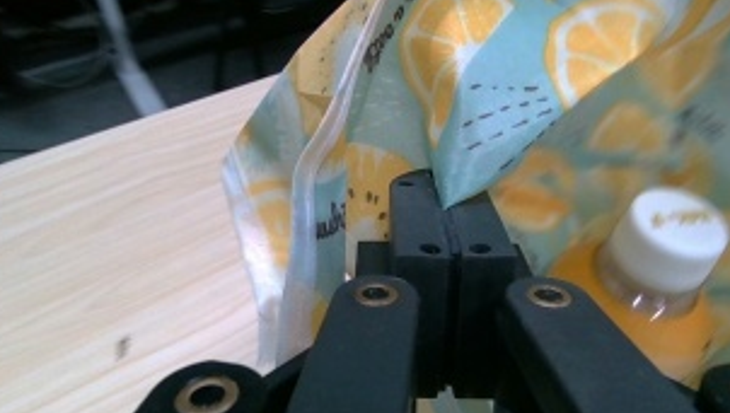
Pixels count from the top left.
- Please report the distance between the lens and the surface at column 78, row 329.
Options: 12.7 inches | 24.3 inches
- 12.7 inches
- Give me the range from the camera to the surface at column 574, row 27.
Options: 1.3 inches | 4.9 inches | 9.5 inches | 2.5 inches
- 4.9 inches
- What is the depth value of the surface at column 409, row 121?
Options: 8.1 inches | 4.7 inches
- 4.7 inches
